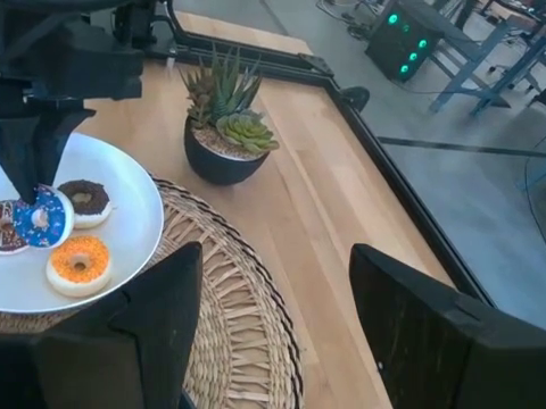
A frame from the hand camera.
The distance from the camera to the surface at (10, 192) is 31.0 cm.
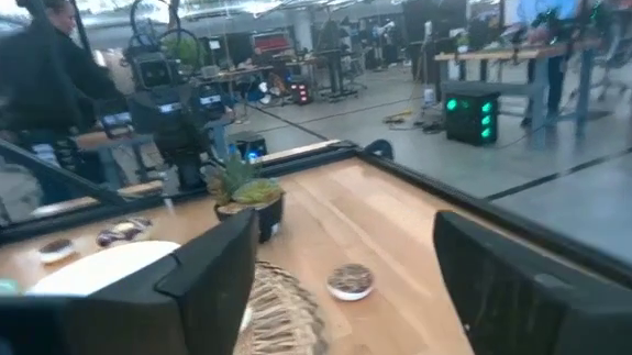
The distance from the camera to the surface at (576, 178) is 259.5 cm.
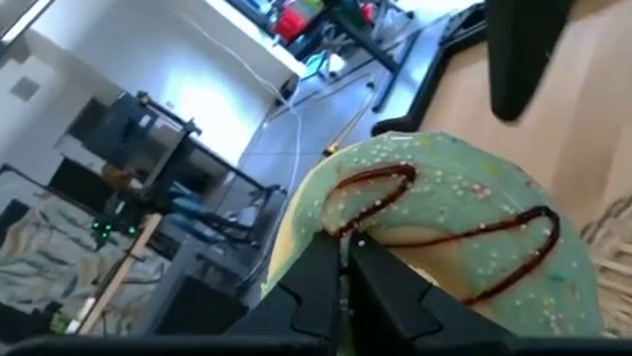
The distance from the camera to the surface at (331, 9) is 271.9 cm.
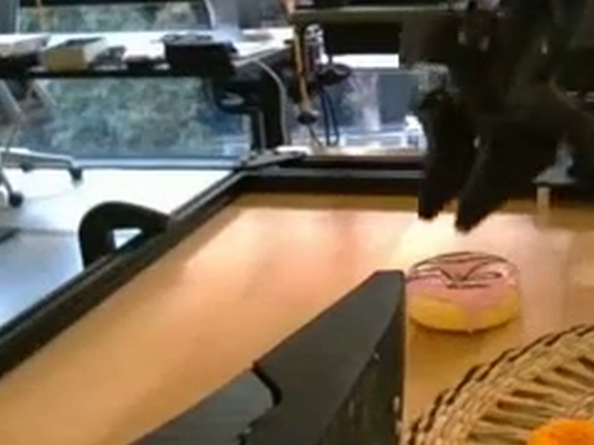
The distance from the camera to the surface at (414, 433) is 42.2 cm.
